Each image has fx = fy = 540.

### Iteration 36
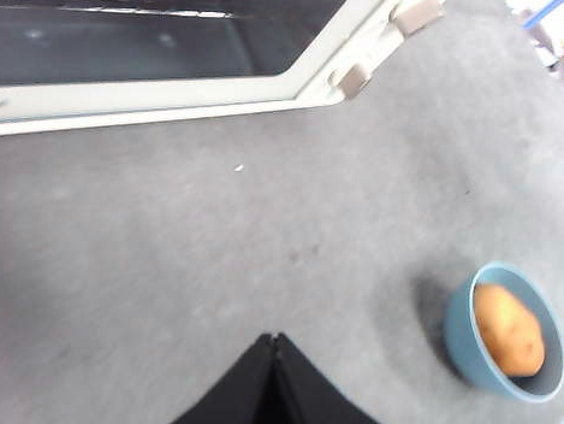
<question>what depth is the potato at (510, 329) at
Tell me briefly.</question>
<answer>Its depth is about 45.8 cm.</answer>
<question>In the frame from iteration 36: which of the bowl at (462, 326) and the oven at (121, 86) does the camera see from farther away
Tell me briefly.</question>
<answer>The bowl, by depth.</answer>

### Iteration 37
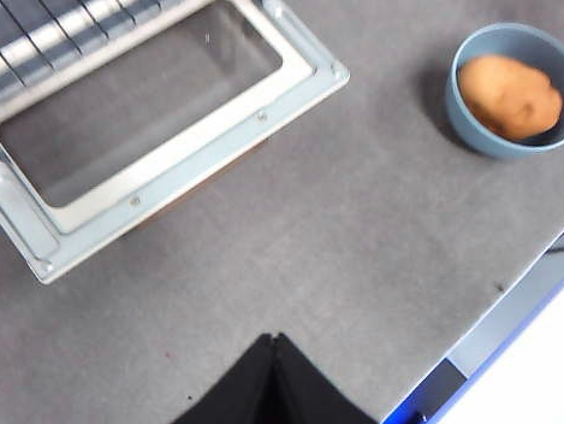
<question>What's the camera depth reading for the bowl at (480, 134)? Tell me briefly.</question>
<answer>Depth: 45.8 cm.</answer>
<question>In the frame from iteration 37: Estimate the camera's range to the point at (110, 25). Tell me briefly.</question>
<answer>It's roughly 45.2 cm from the lens.</answer>
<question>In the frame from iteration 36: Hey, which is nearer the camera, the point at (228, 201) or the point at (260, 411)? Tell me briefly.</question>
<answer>I'd say the point at (260, 411).</answer>

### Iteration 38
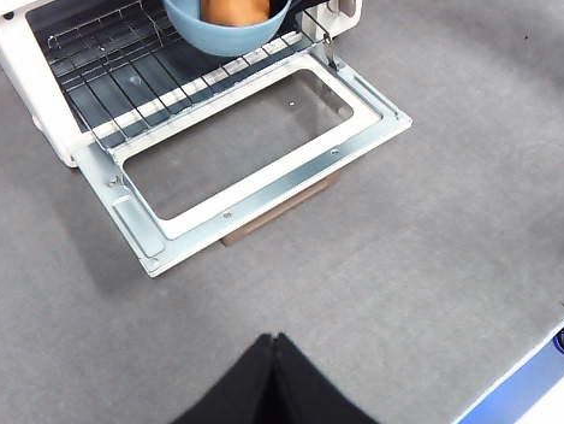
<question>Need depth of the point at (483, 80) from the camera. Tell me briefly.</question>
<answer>Approximately 62.9 cm.</answer>
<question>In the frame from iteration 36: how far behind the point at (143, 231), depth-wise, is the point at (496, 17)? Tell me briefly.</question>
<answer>About 48.4 cm.</answer>

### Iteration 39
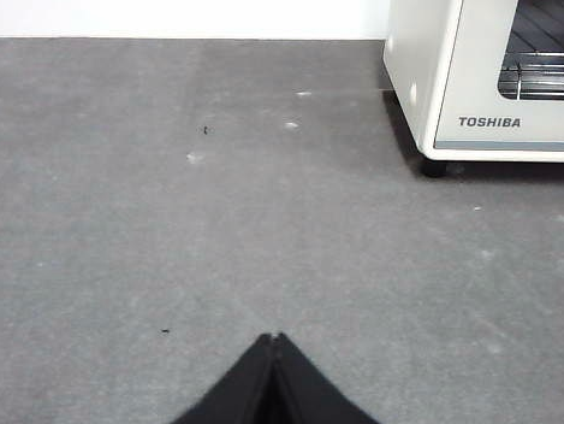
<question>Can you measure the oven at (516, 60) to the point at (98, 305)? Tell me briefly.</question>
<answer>I get 29.4 cm.</answer>
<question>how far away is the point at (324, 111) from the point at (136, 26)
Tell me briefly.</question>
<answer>It's about 31.5 cm.</answer>
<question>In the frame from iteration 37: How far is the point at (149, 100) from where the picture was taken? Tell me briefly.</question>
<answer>Roughly 48.5 cm from the viewpoint.</answer>
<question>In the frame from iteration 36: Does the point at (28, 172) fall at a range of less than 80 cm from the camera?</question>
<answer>yes</answer>
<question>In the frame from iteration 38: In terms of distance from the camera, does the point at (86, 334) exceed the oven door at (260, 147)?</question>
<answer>no</answer>
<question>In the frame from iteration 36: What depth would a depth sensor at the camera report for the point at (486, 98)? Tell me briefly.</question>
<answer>Somewhere near 74.2 cm.</answer>
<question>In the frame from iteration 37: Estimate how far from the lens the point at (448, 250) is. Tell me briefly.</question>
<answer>Depth: 47.1 cm.</answer>
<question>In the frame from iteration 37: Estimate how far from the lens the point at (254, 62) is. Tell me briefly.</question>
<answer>Approximately 51.2 cm.</answer>
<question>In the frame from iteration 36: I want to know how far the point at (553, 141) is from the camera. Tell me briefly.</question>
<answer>Its depth is about 79.0 cm.</answer>
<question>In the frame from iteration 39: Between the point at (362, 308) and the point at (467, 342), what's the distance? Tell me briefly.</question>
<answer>They're about 5.5 cm apart.</answer>
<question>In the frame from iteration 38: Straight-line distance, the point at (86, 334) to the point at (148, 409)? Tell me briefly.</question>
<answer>Straight line: 9.0 cm.</answer>
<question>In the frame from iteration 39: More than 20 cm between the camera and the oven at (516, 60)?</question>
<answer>yes</answer>
